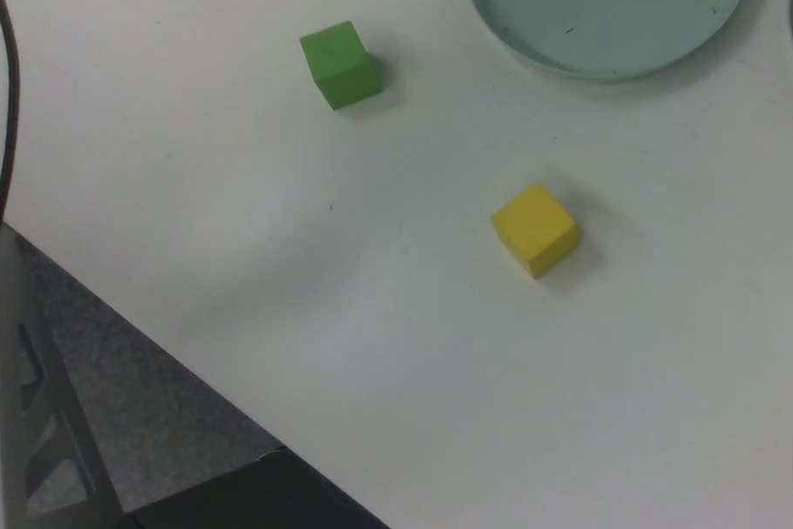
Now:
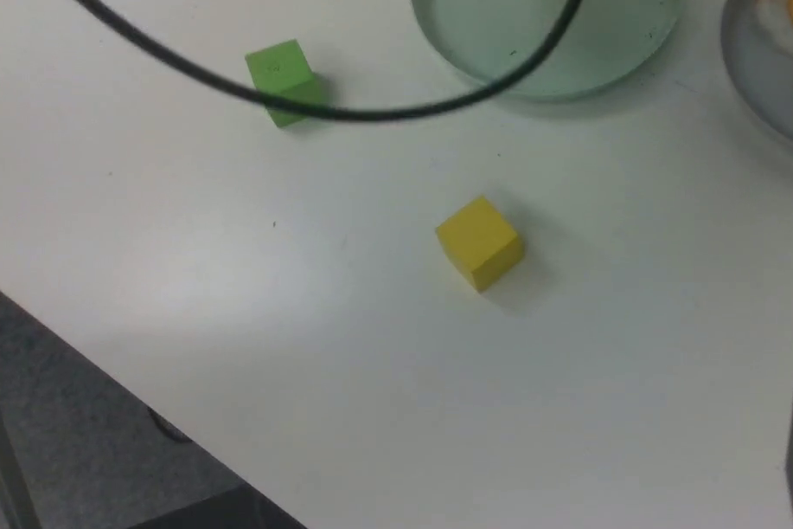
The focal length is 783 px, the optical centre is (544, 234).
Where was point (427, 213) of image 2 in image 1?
[483, 198]
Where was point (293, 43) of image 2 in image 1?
[347, 25]
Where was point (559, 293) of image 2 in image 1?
[617, 282]
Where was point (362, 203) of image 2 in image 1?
[418, 187]
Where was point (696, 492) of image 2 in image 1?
[755, 490]
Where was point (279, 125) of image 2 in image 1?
[334, 107]
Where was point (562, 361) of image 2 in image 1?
[619, 353]
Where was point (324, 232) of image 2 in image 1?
[381, 217]
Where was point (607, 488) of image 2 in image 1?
[664, 483]
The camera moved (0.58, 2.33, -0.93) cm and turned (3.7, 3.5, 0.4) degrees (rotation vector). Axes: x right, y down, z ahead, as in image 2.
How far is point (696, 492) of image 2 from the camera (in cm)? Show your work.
Same point in image 1: (755, 490)
Lens distortion: small
Without the rotation = (755, 490) rotated by (-3.7, -3.5, -0.4) degrees = (711, 542)
Parallax in y = 542 - 492 = 50 px
Pixels from centre = 542 - 234 = 308 px
Depth = (focal length * move down - pixels from centre * move ahead) / parallax = (783 * 2.33 - 308 * (-0.93)) / 50 = (1824.39 - (-286.44)) / 50 = 2110.83 / 50 = 42.2 cm
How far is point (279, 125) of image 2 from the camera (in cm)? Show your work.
Same point in image 1: (334, 107)
Lens distortion: small
Without the rotation = (334, 107) rotated by (-3.7, -3.5, -0.4) degrees = (283, 158)
Parallax in y = 158 - 125 = 33 px
Pixels from centre = 158 - 234 = -76 px
Depth = (focal length * move down - pixels from centre * move ahead) / parallax = (783 * 2.33 - (-76) * (-0.93)) / 33 = (1824.39 - 70.68) / 33 = 1753.71 / 33 = 53.1 cm
